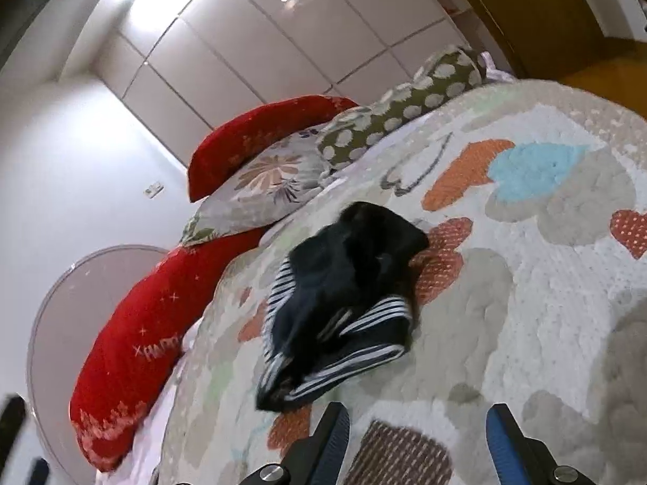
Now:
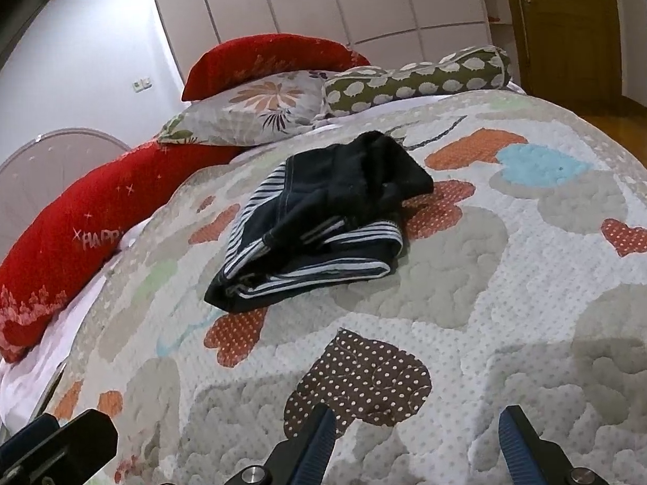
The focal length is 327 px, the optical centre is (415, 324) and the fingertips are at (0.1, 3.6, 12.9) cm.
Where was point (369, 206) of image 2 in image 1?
[366, 291]
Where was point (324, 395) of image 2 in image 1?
out of view
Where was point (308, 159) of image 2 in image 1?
[307, 248]
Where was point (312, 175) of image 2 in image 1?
[315, 264]
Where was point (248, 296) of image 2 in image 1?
[292, 398]
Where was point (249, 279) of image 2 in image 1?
[289, 383]
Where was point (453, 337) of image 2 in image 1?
[468, 412]
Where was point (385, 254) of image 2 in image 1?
[396, 334]
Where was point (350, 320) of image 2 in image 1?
[379, 408]
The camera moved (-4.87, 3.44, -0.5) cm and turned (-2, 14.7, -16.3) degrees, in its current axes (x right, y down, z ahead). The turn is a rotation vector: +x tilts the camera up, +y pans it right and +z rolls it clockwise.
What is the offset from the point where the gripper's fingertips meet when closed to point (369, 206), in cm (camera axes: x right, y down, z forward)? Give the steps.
Match in image 1: (366, 291)
Lens distortion: small
Corrected for the turn = (366, 291) rotated by (2, -14.7, 16.3) degrees = (290, 251)
Parallax in x = 290 - 369 = -79 px
Pixels from centre = 290 - 415 = -125 px
Depth = (focal length * move right - pixels from centre * move ahead) / parallax = (327 * (-4.87) - (-125) * (-0.5)) / (-79) = (-1592.49 - 62.5) / (-79) = -1654.99 / (-79) = 20.9 cm
Right of the camera: about -3.1 cm
Down from the camera: about -8.0 cm
From the fingertips = (right, down, depth) - fingertips = (-3.1, -8.0, 20.9) - (0.1, 3.6, 12.9) = (-3.2, -11.6, 8.0) cm
Would the fingertips close on that exact spot? no
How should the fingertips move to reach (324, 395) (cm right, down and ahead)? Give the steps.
Match in image 1: out of view, so can't triangulate
Depth by eye: about 16.7 cm
Right of the camera: about -4.9 cm
Down from the camera: about 3.8 cm
From the fingertips = (right, down, depth) - fingertips = (-4.9, 3.8, 16.7) - (0.1, 3.6, 12.9) = (-5.0, 0.2, 3.8) cm
Would the fingertips close on that exact spot? no
